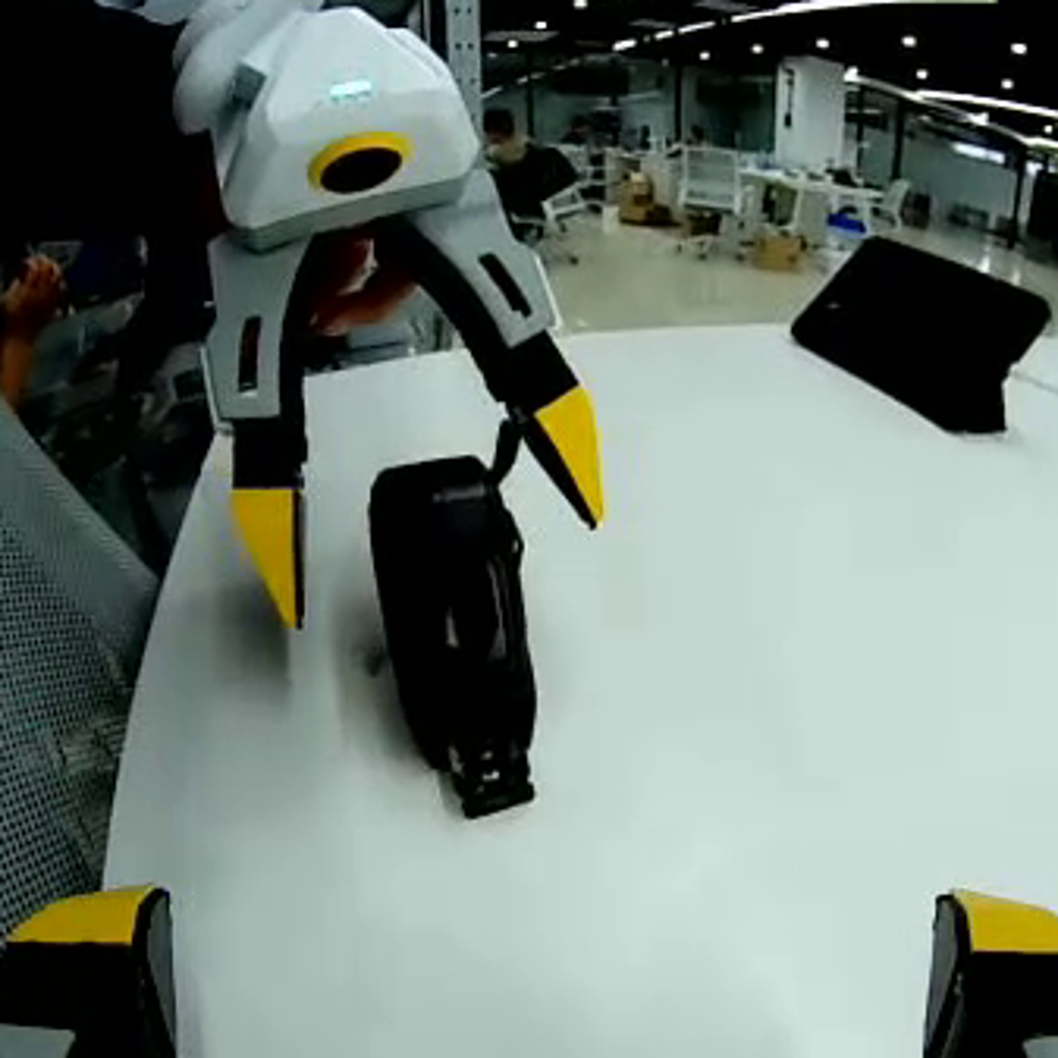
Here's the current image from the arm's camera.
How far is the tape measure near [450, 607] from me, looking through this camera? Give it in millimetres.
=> 198 millimetres
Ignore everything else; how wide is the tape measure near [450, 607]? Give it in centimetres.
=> 4 centimetres
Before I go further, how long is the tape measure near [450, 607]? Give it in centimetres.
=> 12 centimetres
